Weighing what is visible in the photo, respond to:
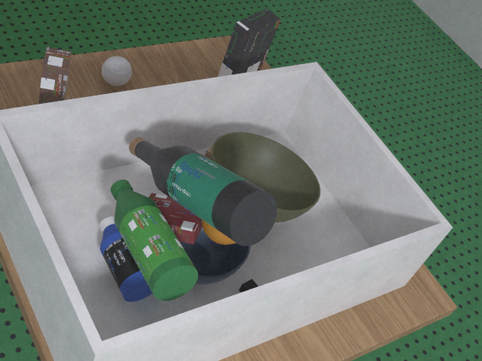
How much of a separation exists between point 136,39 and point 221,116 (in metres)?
1.85

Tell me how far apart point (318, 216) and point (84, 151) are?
1.411 ft

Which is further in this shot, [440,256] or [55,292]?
[440,256]

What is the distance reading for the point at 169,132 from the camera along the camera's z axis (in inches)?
47.55

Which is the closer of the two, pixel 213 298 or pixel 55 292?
pixel 55 292

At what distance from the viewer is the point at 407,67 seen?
3.45 metres

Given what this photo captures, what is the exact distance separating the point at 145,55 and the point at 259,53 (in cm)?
24.0

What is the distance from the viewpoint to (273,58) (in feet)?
10.43

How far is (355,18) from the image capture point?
361.6cm

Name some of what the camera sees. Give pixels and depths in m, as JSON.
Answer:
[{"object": "ball", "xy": [117, 71], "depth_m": 1.305}, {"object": "bowl", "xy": [269, 171], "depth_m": 1.234}]

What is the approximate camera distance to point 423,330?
2389 mm

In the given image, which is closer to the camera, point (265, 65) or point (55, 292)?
point (55, 292)

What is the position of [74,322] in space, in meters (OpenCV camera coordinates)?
(-0.198, 0.168, 0.831)

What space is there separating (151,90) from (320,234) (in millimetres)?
392

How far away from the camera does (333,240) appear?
1.24 meters

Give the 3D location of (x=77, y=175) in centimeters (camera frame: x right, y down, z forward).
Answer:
(-27.2, -0.8, 117.0)

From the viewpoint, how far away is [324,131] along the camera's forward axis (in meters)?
1.29

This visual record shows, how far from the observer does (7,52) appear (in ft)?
8.87
